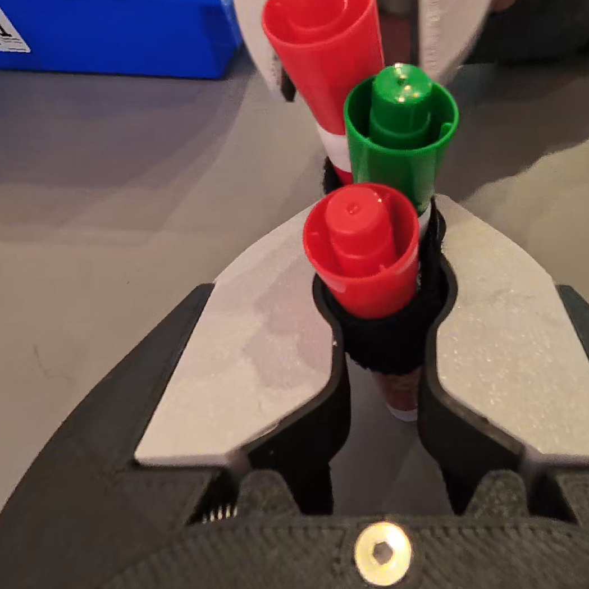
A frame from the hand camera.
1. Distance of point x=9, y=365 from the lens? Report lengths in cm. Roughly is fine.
around 21 centimeters
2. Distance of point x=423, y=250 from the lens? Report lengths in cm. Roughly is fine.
around 10 centimeters
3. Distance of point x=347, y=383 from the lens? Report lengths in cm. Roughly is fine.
around 8 centimeters
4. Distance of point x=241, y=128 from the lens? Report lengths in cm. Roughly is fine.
around 26 centimeters
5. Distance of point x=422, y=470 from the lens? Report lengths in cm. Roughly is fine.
around 16 centimeters
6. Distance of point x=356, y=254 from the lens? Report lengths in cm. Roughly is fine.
around 7 centimeters
